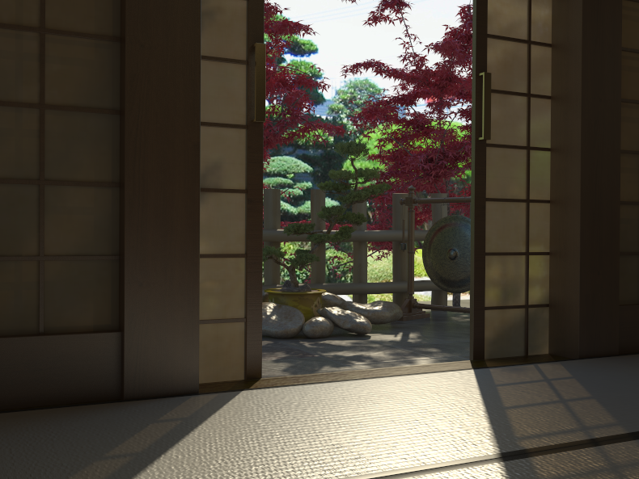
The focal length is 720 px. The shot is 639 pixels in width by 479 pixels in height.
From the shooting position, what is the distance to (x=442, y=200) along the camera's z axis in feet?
18.0

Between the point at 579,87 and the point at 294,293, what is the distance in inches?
91.5

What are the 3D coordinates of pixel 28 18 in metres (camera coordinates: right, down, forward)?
(-0.95, -0.72, 2.33)

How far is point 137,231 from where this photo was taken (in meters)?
2.40

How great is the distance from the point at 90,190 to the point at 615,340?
8.05ft

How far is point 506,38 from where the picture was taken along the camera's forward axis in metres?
3.34

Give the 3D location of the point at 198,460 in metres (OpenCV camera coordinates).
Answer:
(-0.30, 0.54, 1.75)

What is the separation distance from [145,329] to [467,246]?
3.36 metres

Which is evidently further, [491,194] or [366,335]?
[366,335]

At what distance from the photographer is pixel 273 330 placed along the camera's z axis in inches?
178

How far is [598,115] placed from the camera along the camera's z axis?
3.33 metres

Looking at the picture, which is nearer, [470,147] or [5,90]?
[5,90]

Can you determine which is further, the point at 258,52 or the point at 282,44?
the point at 282,44

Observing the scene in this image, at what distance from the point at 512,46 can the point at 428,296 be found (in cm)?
683

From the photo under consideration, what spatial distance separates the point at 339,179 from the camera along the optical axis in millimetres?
4981

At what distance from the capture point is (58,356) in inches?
91.9

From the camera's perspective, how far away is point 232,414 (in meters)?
2.19

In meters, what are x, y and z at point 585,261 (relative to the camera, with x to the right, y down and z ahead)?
(1.21, 0.10, 3.30)

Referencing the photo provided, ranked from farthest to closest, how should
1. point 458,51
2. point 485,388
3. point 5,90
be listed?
point 458,51 → point 485,388 → point 5,90

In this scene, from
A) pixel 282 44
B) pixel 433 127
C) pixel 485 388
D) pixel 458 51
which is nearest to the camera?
pixel 485 388

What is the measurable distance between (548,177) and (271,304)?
207 cm

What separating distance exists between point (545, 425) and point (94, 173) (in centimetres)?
165

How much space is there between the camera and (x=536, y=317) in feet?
11.3
